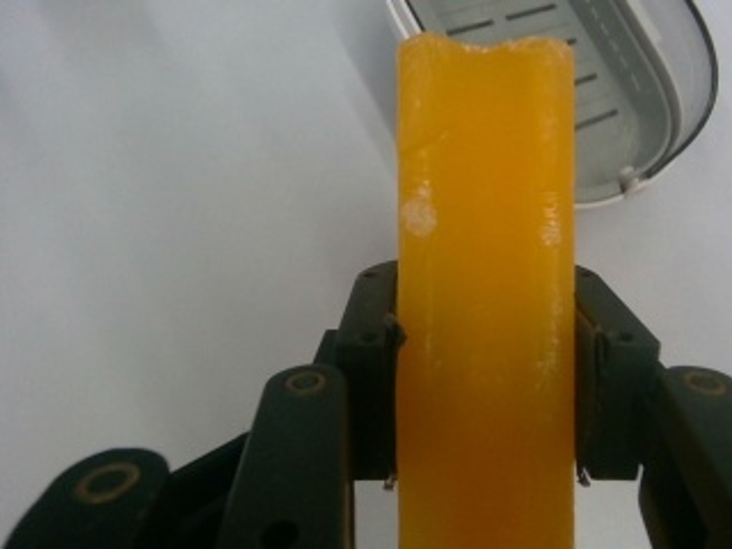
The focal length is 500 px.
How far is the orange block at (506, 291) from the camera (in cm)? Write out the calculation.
Actual size ≈ 2.8 cm
Opposite edges: (399, 291), (573, 291)
Size in pixels = 573 - 399 = 174 px
Depth = focal length × actual size / size in pixels = 500 × 2.8 / 174 = 8.0 cm
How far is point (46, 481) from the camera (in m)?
0.19
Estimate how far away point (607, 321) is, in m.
0.08
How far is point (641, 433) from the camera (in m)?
0.07
